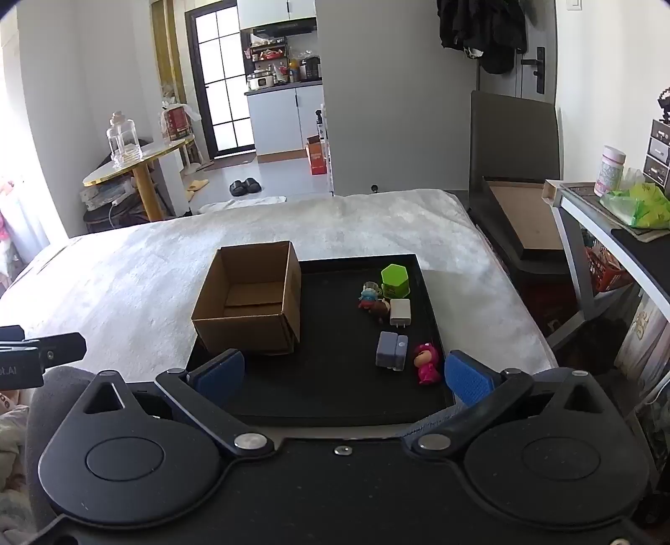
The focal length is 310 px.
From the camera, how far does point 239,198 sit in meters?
2.19

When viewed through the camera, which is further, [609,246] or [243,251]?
[243,251]

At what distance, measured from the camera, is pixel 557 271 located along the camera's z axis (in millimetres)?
623

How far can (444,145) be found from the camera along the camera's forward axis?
5.607 ft

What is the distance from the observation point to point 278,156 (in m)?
2.85

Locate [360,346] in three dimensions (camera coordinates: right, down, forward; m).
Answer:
(0.026, 0.113, 0.494)

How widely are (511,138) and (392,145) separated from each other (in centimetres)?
94.2

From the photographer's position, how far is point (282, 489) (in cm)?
4.3

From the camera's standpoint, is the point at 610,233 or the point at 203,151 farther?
the point at 203,151

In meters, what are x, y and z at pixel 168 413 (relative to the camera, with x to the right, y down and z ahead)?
(-0.051, 0.040, 0.074)

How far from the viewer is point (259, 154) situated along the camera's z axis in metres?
2.86

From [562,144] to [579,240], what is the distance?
65.8 centimetres

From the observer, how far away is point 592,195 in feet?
1.27

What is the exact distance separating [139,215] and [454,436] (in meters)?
1.90

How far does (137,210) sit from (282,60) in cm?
212.5

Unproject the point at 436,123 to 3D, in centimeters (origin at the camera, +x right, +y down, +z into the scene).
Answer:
(54.3, -90.3, 162.4)

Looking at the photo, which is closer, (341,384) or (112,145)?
(341,384)

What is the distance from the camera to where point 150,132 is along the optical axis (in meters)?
1.52

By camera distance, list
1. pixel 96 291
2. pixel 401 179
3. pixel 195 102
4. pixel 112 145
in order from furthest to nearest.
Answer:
pixel 195 102 > pixel 401 179 > pixel 112 145 > pixel 96 291

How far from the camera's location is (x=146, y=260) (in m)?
0.78

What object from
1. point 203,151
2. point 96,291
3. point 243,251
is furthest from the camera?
point 203,151

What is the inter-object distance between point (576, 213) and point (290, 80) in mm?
2968

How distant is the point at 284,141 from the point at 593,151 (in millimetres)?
2645
